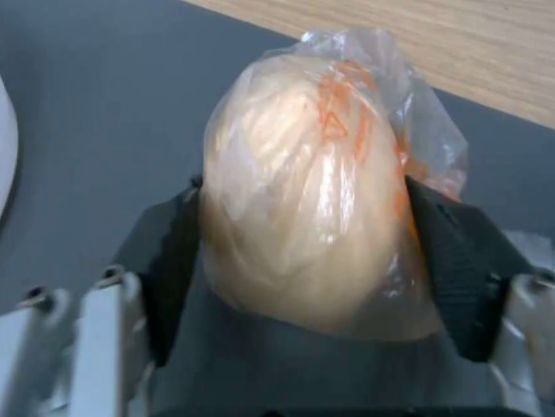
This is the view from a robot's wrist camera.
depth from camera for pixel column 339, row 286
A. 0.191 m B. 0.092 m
B
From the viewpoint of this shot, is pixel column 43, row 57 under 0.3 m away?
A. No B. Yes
B
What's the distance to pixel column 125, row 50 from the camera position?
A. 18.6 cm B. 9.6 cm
A
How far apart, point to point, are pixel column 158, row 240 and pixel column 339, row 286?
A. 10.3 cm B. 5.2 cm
B
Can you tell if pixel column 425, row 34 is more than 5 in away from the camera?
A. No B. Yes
B
